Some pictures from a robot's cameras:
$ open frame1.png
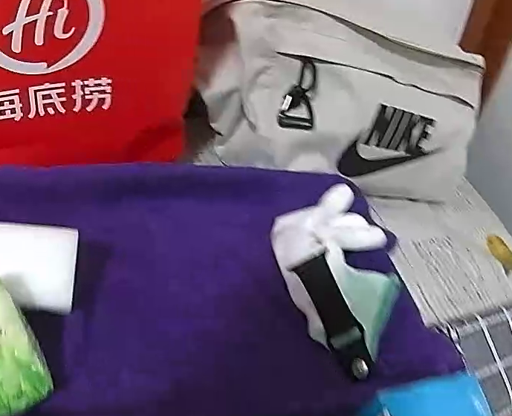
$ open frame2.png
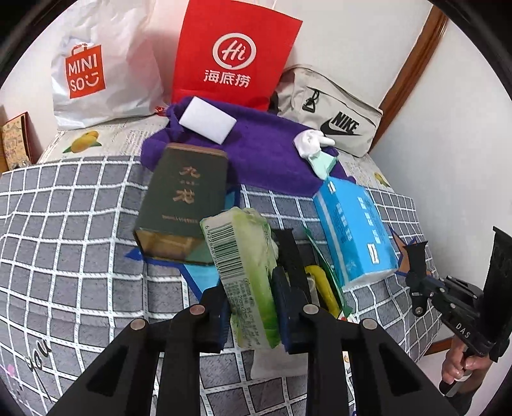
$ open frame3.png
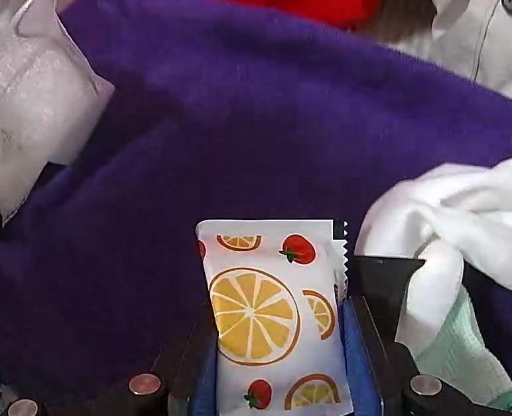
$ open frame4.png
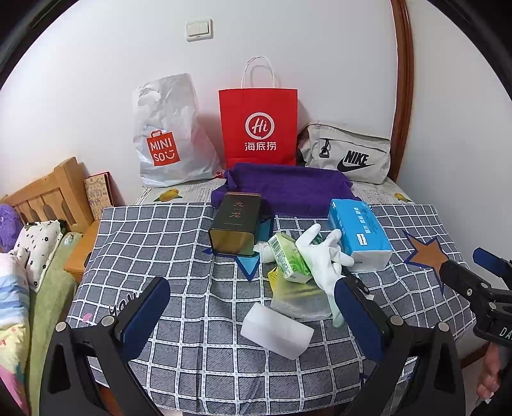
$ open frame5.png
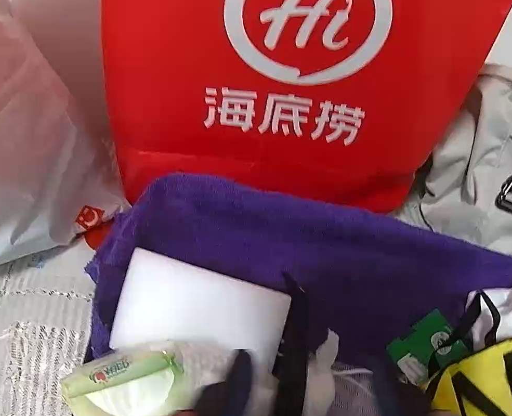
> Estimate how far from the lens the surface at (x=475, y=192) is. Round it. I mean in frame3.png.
Depth: 5 in.
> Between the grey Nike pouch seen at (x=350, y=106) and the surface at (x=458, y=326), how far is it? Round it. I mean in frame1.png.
The distance is about 8 in.
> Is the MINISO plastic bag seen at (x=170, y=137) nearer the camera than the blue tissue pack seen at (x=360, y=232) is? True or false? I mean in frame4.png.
false
